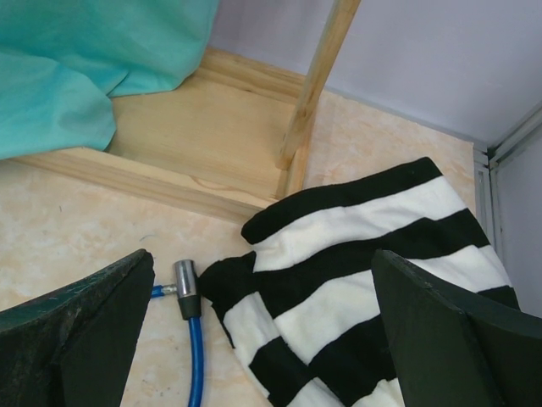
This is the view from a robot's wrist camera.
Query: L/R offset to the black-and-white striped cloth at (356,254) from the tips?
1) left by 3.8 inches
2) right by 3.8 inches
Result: 2)
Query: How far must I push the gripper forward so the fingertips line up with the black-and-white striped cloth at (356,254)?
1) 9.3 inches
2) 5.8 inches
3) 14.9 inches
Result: 2)
